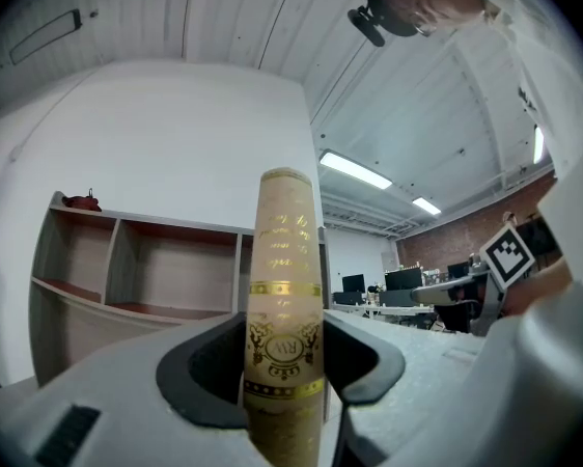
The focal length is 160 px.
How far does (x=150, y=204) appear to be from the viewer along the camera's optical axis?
404 millimetres

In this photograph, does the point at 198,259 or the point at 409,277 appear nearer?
the point at 198,259

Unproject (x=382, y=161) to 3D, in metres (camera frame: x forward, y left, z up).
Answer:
(2.124, -1.401, 1.107)

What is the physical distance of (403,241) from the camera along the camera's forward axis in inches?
183.09

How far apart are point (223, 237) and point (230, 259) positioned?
0.349 feet

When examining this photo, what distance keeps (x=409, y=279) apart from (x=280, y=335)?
2580 millimetres

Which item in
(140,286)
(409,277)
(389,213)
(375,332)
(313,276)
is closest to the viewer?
(375,332)

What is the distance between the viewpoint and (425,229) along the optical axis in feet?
13.185

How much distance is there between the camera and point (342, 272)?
3.853 meters

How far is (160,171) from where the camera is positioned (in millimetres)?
446

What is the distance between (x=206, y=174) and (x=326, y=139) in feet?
5.969

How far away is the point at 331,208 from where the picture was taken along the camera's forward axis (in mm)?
3620

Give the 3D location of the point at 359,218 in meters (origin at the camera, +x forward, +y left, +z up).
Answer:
(3.962, -1.789, 0.399)

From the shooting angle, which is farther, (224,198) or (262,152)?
(262,152)

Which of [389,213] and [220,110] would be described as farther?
[389,213]

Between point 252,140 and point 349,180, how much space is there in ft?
7.503

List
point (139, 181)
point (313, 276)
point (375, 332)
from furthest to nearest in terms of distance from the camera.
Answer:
point (139, 181) → point (313, 276) → point (375, 332)

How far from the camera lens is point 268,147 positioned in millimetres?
684

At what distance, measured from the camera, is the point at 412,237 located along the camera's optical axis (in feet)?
14.431

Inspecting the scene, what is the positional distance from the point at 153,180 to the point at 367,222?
4610mm

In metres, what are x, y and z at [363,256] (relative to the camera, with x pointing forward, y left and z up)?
(4.302, -2.085, -0.667)

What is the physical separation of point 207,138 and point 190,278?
0.582 meters

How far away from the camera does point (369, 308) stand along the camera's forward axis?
221.2cm
